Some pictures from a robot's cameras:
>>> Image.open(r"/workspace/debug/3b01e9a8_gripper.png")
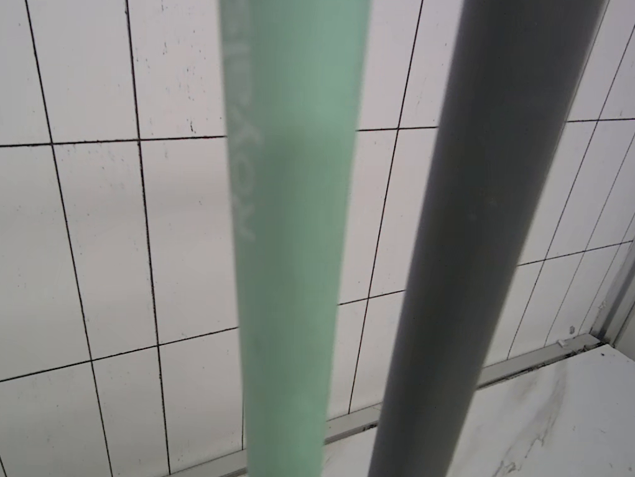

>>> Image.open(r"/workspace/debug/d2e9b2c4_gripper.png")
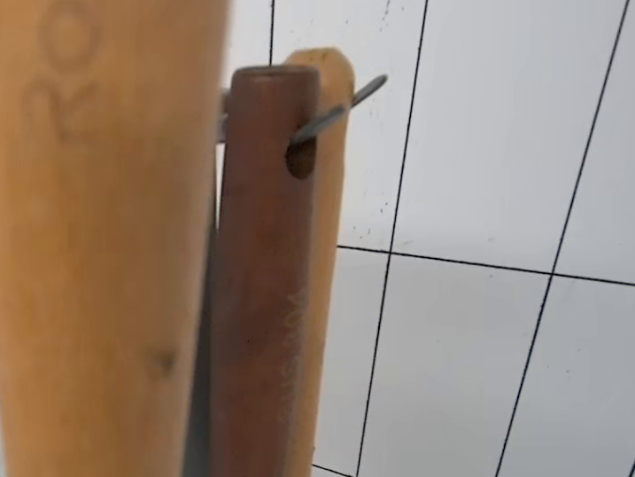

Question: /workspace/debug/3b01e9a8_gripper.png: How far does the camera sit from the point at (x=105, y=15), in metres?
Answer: 0.230 metres

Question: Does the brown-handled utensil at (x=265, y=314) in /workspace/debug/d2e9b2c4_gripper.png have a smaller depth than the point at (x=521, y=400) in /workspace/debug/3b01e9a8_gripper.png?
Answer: Yes

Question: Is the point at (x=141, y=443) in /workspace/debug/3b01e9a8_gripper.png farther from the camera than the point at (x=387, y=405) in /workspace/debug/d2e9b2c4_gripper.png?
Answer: No

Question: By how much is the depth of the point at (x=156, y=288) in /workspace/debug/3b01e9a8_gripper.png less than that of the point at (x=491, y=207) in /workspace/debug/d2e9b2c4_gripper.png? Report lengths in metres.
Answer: 0.064 metres

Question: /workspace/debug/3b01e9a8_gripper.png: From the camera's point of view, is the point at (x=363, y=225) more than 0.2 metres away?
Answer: Yes

